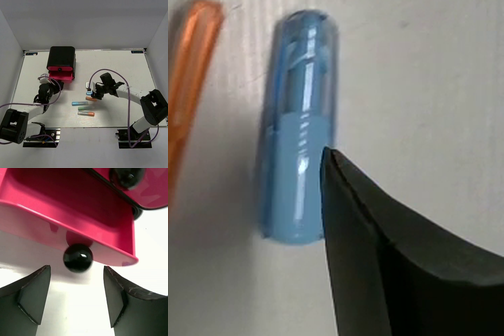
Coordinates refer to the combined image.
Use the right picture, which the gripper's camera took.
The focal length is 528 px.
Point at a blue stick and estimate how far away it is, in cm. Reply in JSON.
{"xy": [297, 129], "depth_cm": 18.8}
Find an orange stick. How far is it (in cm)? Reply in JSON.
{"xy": [180, 101], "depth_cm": 17.2}
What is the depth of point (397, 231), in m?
0.088
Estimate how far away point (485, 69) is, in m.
0.214
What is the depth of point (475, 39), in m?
0.212
